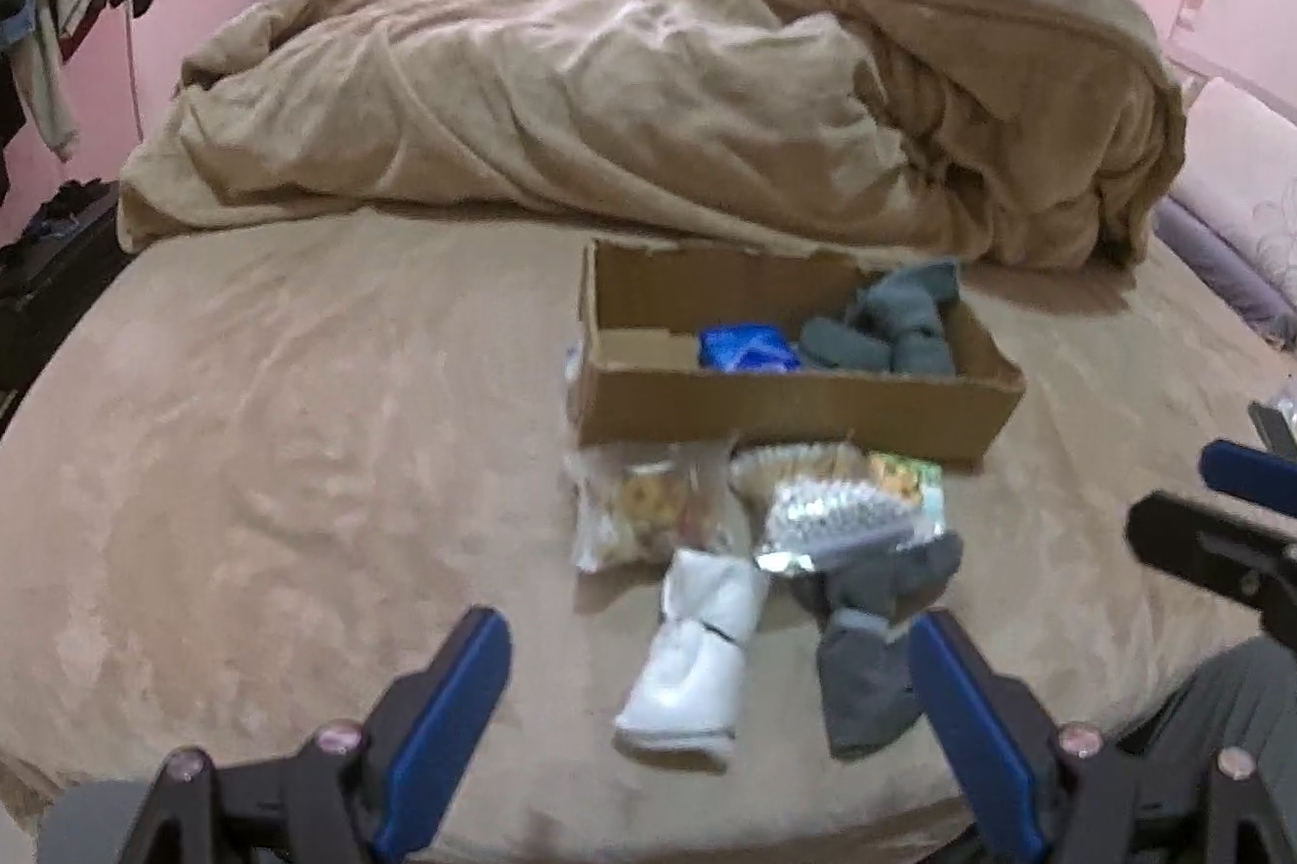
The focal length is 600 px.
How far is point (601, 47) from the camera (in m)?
0.45
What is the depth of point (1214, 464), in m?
0.15
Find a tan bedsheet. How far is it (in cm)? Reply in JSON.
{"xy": [293, 446], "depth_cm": 28.9}
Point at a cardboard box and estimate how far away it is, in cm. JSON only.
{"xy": [646, 305], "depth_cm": 37.6}
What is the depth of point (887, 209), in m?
0.53
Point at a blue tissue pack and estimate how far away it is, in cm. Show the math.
Location: (733, 349)
Edges: (700, 347), (791, 347)
Apparent span = 791 - 700 = 91 px
Physical span ~ 5.8 cm
Depth = focal length * physical span / apparent span = 600 * 5.8 / 91 = 38.2 cm
